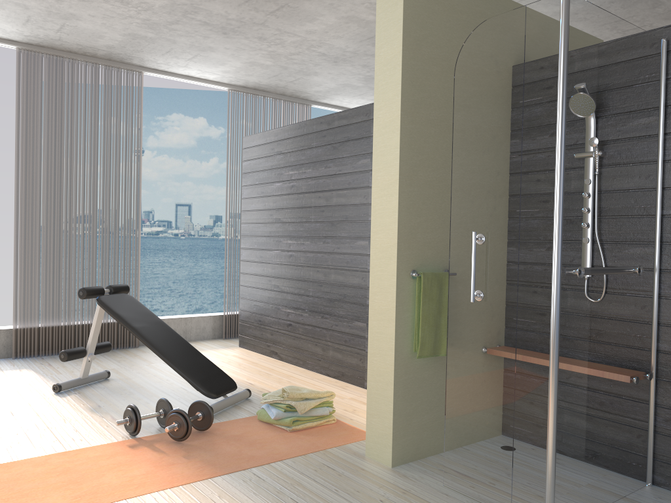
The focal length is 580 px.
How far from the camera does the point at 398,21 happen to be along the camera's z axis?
284cm

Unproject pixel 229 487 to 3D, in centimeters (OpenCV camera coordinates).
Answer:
(-47, 105, 259)

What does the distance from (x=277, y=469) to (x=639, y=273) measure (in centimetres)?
190

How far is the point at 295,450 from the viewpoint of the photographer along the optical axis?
3054 mm

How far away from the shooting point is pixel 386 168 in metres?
2.90

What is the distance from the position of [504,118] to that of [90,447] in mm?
2599

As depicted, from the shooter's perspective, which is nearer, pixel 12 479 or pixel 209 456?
pixel 12 479

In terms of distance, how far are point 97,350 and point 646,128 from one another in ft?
12.5

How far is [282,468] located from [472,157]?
1716 mm

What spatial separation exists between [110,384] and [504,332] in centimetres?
314

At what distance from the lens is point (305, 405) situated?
11.1 ft

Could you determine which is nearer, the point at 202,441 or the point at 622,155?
the point at 622,155

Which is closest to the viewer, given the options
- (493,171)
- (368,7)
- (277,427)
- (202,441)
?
(493,171)

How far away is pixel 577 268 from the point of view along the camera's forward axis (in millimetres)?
2264

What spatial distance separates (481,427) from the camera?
8.07 feet

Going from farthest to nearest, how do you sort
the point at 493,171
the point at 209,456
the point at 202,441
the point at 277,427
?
the point at 277,427 → the point at 202,441 → the point at 209,456 → the point at 493,171

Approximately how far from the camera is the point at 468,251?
2520 millimetres

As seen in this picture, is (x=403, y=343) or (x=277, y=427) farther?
(x=277, y=427)

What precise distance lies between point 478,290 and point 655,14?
2.97 meters

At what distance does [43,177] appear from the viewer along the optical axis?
5.21 metres

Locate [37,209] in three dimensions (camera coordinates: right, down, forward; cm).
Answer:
(-266, -37, 519)

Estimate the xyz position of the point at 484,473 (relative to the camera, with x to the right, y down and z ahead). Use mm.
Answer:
(627, 933, 2445)

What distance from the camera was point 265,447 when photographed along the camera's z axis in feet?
10.1
